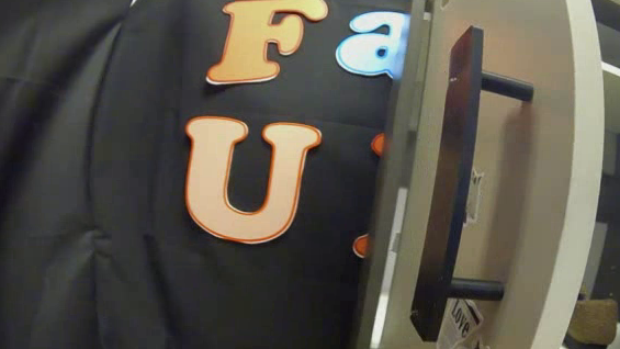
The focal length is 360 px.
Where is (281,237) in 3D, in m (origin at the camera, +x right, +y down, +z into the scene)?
(-0.068, 0.165, 0.803)

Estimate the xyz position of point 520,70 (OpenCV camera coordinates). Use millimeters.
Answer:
(102, -65, 148)

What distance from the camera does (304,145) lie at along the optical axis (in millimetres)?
812

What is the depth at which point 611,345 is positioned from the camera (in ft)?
1.01

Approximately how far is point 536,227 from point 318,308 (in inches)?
29.72

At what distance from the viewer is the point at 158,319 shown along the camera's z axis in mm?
814

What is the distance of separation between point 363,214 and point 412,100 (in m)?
0.46

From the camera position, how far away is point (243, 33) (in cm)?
85.8

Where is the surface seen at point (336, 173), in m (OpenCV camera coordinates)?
(0.060, -0.002, 0.802)

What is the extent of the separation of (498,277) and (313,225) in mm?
673

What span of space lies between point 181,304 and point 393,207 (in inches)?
27.22

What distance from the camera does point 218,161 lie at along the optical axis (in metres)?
0.83

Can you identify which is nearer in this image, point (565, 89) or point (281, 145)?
point (565, 89)

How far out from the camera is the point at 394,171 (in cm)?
38.6

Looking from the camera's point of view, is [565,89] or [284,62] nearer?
[565,89]

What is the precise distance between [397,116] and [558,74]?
0.27 m

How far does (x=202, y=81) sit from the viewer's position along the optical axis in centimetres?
85.7

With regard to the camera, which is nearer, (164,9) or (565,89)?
(565,89)

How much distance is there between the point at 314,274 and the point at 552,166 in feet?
2.41

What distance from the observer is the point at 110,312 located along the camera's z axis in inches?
29.86

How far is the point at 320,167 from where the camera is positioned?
80.6 cm
